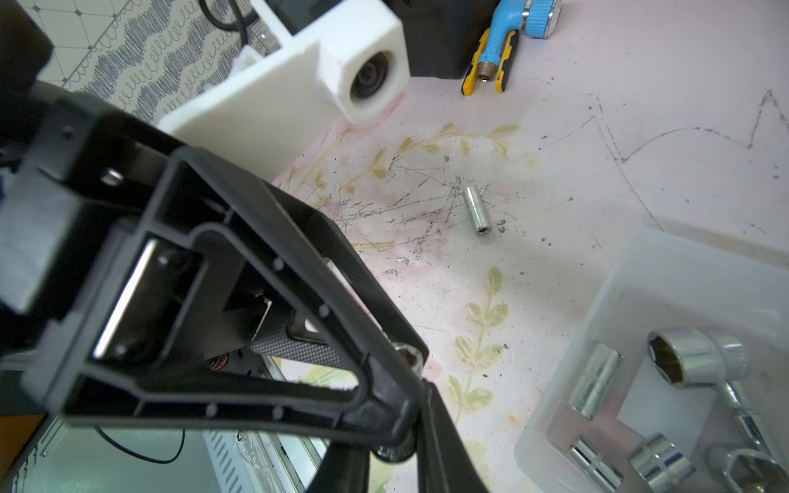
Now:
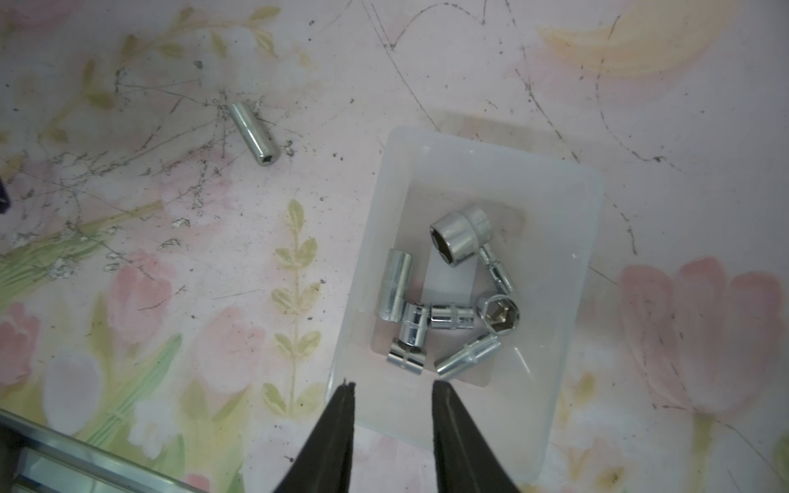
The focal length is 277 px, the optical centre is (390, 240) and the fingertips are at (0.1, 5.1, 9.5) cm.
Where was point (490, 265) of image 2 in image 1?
[741, 411]
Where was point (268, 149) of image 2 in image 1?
[486, 224]
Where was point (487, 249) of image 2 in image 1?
[737, 388]
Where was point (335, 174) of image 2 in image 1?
[540, 255]
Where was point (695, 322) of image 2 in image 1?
out of view
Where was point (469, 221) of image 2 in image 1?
[716, 344]
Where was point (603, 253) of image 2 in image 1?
out of view
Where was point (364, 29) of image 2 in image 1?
[595, 144]
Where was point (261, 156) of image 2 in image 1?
[479, 227]
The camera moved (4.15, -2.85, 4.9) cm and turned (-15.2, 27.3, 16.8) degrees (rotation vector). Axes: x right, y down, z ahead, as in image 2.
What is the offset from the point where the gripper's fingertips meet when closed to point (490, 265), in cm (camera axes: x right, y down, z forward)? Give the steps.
Match in image 1: (741, 411)
Lens distortion: small, but non-square pixels can throw off triangulation
Estimated depth ~ 19.7 cm
Right of the camera ~ 7.2 cm
Down from the camera ~ 1.6 cm
Offset = (right, down, depth) - fingertips = (7.2, 1.6, 19.7) - (0.1, 5.1, 9.5) = (7.1, -3.5, 10.2) cm
Between the fingers? no
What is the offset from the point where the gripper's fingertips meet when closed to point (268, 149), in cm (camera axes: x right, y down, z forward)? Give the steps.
Match in image 1: (486, 224)
Lens distortion: small
Without the rotation = (486, 224) rotated by (15.2, -27.3, -16.8) degrees = (333, 141)
Shift in x = 333 - 268 = 65 px
Pixels from centre = 333 - 390 = -57 px
Depth = (focal length * move right - pixels from centre * move ahead) / shift = (277 * 4.15 - (-57) * 4.9) / 65 = (1149.55 - (-279.3)) / 65 = 1428.85 / 65 = 22.0 cm
Right of the camera ~ -9.7 cm
Down from the camera ~ -6.7 cm
Offset = (right, down, depth) - fingertips = (-9.7, -6.7, 22.0) - (0.1, 5.1, 9.5) = (-9.8, -11.8, 12.5) cm
Between the fingers? no
